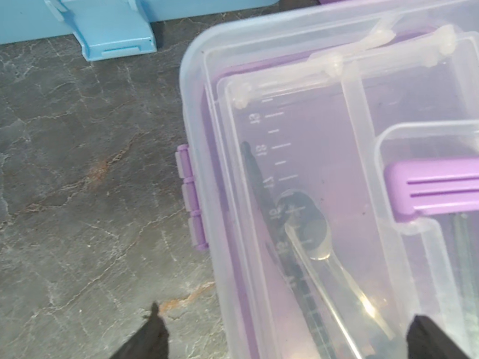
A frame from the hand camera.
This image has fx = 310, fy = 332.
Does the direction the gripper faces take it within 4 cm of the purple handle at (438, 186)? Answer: no
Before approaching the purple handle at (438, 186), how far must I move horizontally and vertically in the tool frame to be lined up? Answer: right: 0.056 m, up: 0.031 m
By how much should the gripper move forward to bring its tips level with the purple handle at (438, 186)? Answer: 0.031 m
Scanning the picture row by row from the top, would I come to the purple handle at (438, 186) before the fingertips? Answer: yes
